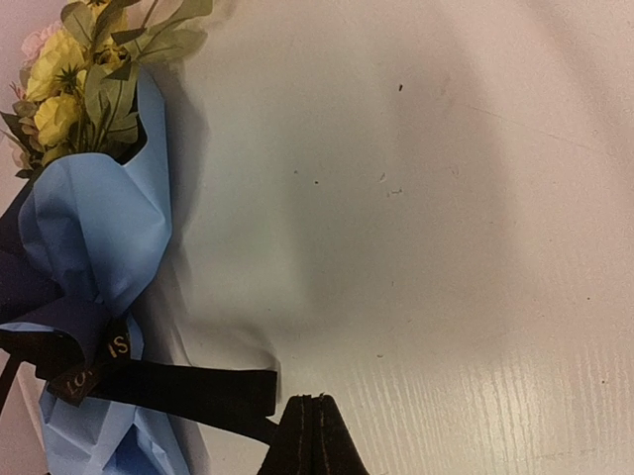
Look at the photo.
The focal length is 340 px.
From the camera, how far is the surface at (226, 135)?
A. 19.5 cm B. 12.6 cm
A. 19.5 cm
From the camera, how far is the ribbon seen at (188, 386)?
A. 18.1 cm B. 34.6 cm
A. 18.1 cm
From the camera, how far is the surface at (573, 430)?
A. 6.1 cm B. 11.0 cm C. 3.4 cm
B. 11.0 cm
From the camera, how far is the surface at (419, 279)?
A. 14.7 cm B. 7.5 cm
A. 14.7 cm
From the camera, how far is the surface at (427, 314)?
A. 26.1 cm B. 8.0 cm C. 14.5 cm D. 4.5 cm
C. 14.5 cm
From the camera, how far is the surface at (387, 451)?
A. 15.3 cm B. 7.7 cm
A. 15.3 cm
